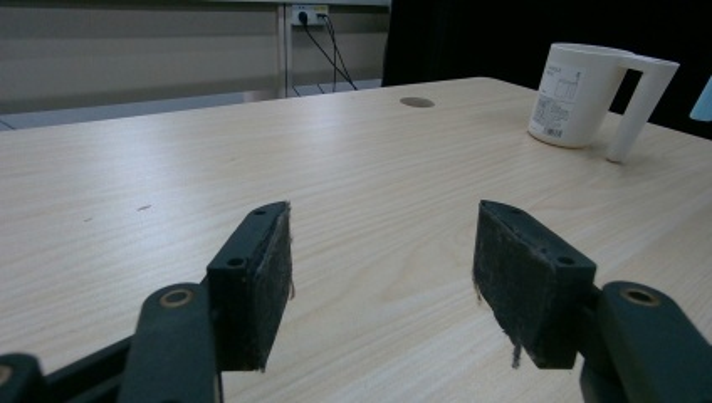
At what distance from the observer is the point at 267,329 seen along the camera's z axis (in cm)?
8.0

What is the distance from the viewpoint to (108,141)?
327mm

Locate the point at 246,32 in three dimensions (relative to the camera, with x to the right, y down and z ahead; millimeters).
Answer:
(-441, -677, 1452)

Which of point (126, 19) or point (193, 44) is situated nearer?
point (126, 19)

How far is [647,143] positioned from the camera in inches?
17.48

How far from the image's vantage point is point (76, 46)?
1188 mm

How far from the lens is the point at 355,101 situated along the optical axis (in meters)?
0.49

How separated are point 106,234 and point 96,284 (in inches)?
1.77

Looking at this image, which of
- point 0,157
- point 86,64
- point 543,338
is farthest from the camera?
point 86,64

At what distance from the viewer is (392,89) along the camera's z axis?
1.836ft

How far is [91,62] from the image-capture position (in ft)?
4.03

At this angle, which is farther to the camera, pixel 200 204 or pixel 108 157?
pixel 108 157

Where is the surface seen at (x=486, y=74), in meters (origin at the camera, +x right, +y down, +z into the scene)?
(0.463, -0.453, 1.295)

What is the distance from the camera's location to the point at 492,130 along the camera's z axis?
0.44 meters

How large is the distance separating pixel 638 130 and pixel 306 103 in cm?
36.6

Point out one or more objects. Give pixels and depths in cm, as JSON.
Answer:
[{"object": "mug", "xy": [575, 93], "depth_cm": 36.8}]

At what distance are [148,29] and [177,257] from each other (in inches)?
54.75

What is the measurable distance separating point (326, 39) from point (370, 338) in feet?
5.44
